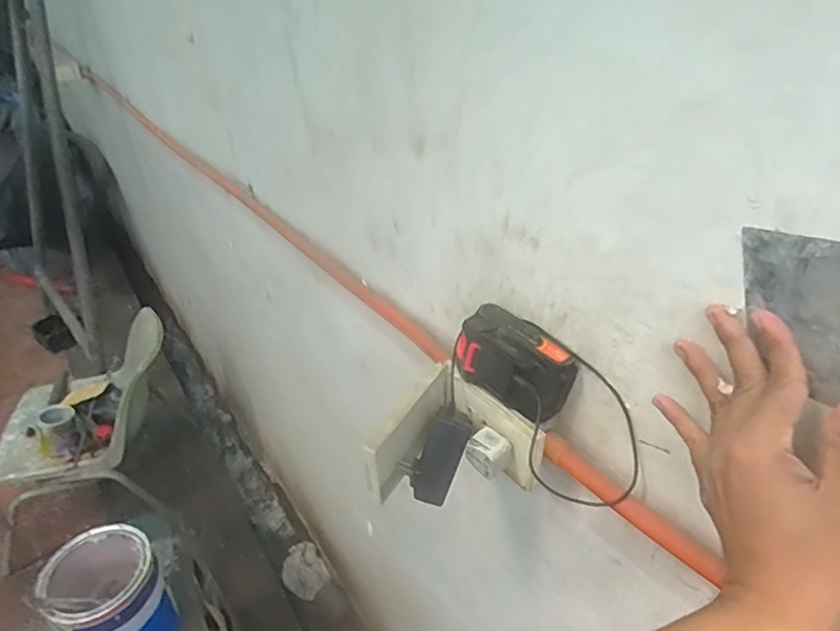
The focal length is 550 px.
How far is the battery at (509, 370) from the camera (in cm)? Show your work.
Opposite edges: (462, 325), (570, 393)
Actual size ≈ 12.2 cm
Size in the image = √((570 − 462)² + (393 − 325)²) = 128 px
Depth = focal length × actual size / size in the image = 550 × 12.2 / 128 = 52.4 cm
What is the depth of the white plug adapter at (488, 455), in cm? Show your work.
Opposite edges: (472, 435), (507, 467)
Actual size ≈ 4.6 cm
Size in the image = √((507 − 472)² + (467 − 435)²) = 47 px
Depth = focal length × actual size / size in the image = 550 × 4.6 / 47 = 53.8 cm
